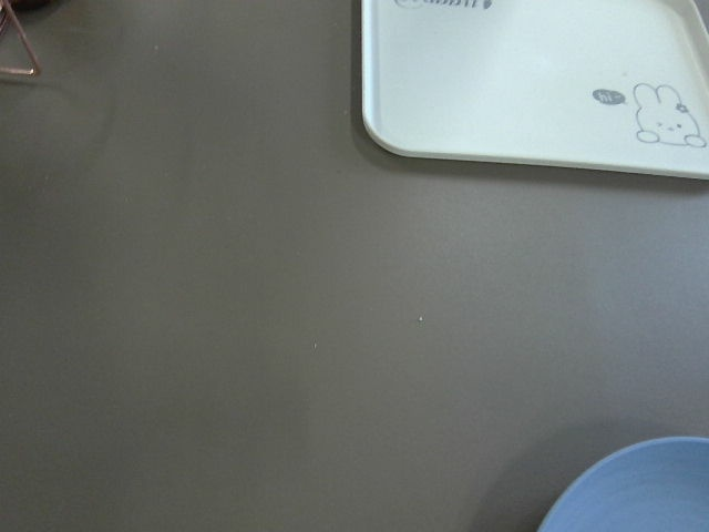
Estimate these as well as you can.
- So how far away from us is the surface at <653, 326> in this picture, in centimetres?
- 33.0 cm
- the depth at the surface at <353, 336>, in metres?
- 0.303 m
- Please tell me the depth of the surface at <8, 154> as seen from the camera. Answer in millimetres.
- 329 mm
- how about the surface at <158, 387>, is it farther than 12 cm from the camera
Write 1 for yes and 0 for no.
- 1
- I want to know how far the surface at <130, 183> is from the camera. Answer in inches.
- 13.0 in
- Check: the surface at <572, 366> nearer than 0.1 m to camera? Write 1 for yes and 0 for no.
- 0
